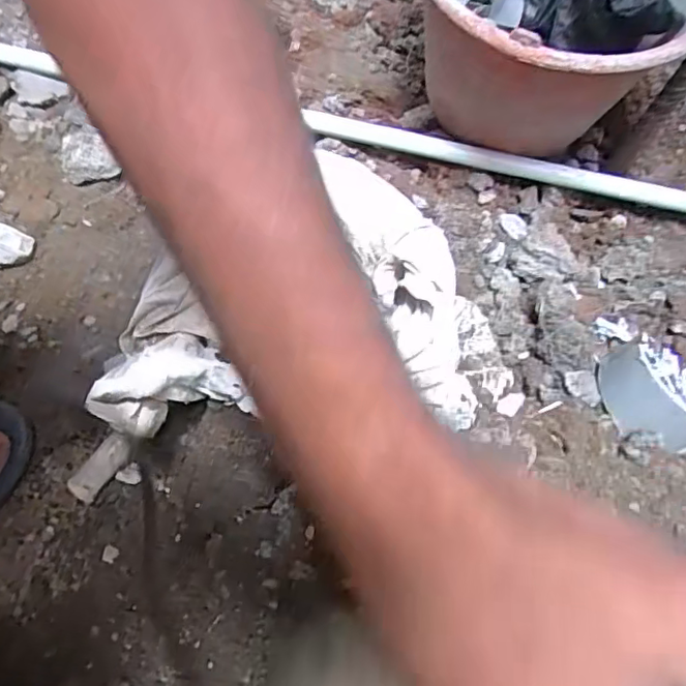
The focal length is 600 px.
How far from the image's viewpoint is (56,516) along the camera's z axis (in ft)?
1.623

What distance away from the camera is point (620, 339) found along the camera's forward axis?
0.578 metres

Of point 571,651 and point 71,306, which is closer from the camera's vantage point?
point 571,651

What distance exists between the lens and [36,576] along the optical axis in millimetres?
474

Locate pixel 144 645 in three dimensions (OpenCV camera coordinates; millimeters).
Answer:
(-138, 208, 430)

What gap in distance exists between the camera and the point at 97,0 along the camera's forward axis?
6.54 inches

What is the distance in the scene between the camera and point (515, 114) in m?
0.579

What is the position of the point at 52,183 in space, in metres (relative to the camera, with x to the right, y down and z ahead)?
(-0.316, -0.174, 0.636)

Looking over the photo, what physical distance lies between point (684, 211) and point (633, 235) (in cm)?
6.0

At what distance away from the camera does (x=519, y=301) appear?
2.029 ft

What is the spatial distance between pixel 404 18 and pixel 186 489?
2.024 ft

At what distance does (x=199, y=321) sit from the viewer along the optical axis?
0.476m

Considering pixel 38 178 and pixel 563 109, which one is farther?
pixel 38 178

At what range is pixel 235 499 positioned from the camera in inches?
18.81

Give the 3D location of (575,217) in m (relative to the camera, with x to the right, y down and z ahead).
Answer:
(0.271, -0.147, 0.687)

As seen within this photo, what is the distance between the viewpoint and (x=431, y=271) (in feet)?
1.555

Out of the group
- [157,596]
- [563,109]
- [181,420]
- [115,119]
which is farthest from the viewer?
[563,109]

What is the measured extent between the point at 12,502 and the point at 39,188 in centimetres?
32.5

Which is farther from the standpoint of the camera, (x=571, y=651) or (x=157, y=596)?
(x=157, y=596)

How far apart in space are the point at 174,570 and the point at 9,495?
0.530 ft

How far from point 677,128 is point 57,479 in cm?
78.5

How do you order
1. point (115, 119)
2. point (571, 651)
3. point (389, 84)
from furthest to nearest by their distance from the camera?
point (389, 84) > point (115, 119) > point (571, 651)

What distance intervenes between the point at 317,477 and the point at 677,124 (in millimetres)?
778
